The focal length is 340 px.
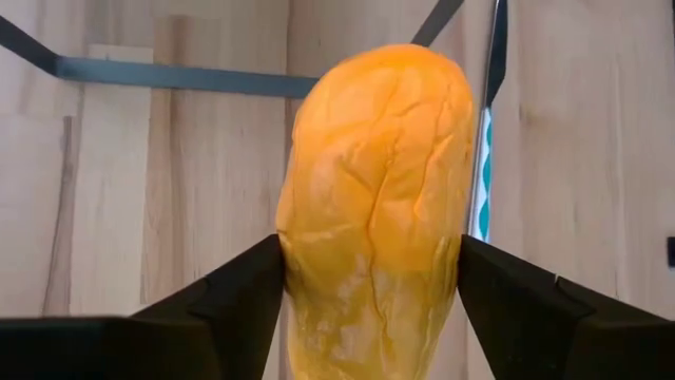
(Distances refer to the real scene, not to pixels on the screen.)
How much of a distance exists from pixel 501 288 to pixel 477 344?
20.6 cm

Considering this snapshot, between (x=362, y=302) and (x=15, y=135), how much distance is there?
265mm

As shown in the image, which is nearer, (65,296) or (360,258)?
(360,258)

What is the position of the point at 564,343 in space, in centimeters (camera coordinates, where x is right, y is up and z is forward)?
(4.0, -2.7, 6.0)

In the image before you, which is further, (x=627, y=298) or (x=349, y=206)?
(x=627, y=298)

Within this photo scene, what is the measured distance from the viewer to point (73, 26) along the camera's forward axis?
23.1cm

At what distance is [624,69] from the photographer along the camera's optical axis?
0.945ft

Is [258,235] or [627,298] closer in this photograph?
[258,235]

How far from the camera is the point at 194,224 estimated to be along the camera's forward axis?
233 millimetres

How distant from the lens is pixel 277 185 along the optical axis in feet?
0.794

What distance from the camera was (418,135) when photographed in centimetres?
8.2

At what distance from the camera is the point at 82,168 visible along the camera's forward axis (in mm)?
226

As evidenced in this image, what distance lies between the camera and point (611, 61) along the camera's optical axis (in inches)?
11.29

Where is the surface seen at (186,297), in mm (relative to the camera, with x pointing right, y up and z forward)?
(-30, -20, 66)

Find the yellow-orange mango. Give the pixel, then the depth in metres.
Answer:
[371,201], 0.083 metres

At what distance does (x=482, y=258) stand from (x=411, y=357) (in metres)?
0.033

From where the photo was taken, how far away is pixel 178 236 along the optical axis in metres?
0.231

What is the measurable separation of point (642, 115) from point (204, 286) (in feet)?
1.210
